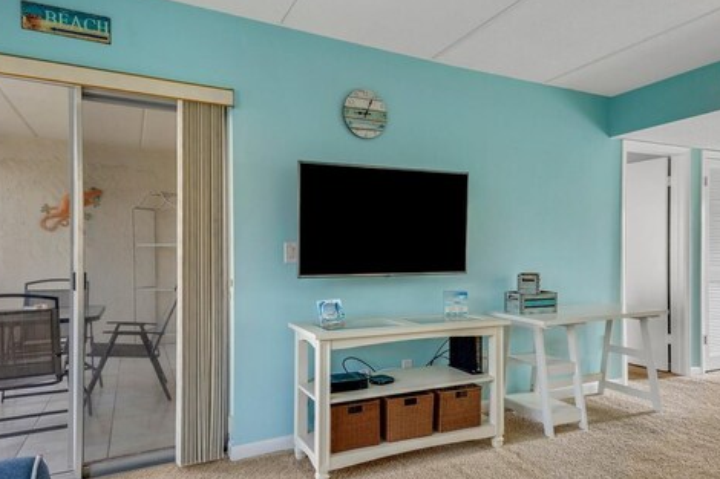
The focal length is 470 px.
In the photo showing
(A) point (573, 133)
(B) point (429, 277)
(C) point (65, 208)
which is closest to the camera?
(C) point (65, 208)

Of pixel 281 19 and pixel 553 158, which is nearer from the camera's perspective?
pixel 281 19

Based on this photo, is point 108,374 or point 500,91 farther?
point 500,91

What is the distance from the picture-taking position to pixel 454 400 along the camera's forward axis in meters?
2.70

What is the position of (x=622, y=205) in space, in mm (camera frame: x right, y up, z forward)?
(2264, 283, 3998)

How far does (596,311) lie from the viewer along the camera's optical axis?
3.24m

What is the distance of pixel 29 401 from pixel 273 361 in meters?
1.25

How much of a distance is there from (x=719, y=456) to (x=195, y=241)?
322 centimetres

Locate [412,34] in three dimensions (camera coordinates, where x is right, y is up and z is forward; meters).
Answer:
(0.32, 1.23, 2.90)

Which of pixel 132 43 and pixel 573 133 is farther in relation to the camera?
pixel 573 133

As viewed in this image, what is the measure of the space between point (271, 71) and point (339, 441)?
2121mm

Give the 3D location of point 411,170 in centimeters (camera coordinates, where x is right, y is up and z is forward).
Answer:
(32, 42, 293)

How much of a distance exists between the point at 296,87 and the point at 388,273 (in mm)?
1241

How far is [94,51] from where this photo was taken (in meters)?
2.42

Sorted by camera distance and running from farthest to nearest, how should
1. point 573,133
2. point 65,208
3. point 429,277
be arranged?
point 573,133
point 429,277
point 65,208

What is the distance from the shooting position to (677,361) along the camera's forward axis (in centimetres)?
434

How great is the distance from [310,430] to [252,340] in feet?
2.20

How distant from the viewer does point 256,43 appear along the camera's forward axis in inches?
109

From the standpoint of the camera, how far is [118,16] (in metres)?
2.47

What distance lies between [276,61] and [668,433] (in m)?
3.39

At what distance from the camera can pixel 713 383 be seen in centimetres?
403

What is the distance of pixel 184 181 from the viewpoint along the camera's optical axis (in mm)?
2573

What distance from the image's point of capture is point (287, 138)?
2.83 meters
